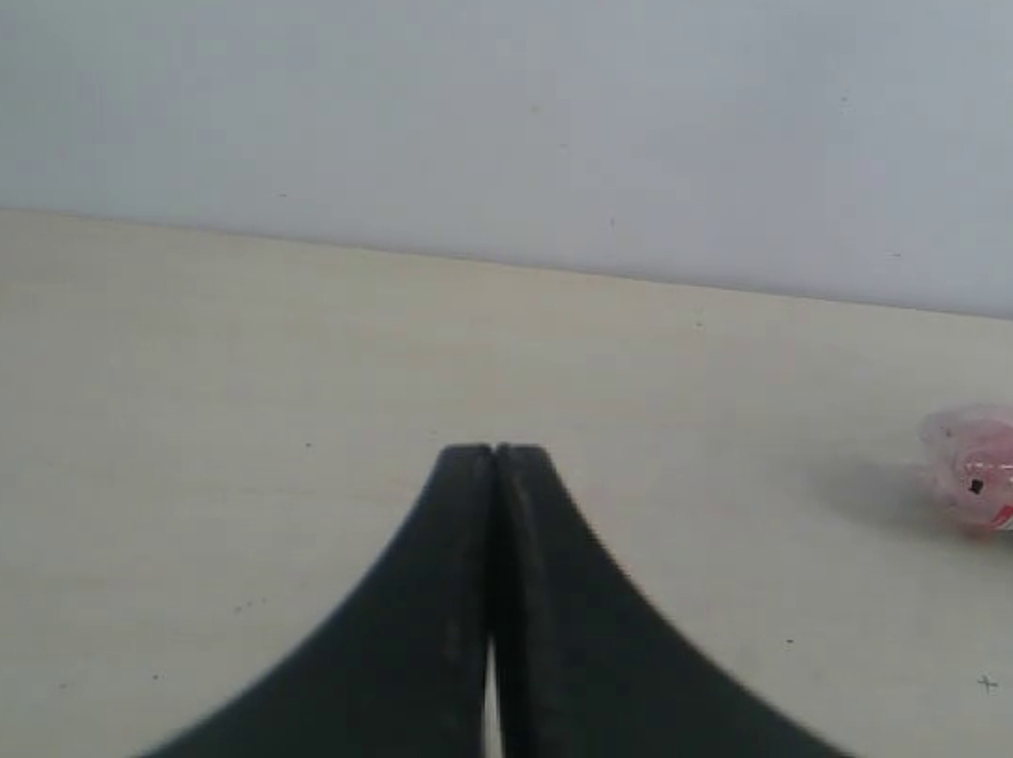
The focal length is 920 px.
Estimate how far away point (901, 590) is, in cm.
45.3
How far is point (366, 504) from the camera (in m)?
0.439
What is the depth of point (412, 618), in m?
0.077
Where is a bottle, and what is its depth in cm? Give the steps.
Pixel: (1010, 472)
Edge pixels: (1007, 407), (1007, 530)
Size in pixels = 530 − 407 = 123 px
Physical size ≈ 6.5 cm
Distance from the camera = focal length × physical size ÷ size in pixels = 920 × 6.5 ÷ 123 = 48.6 cm
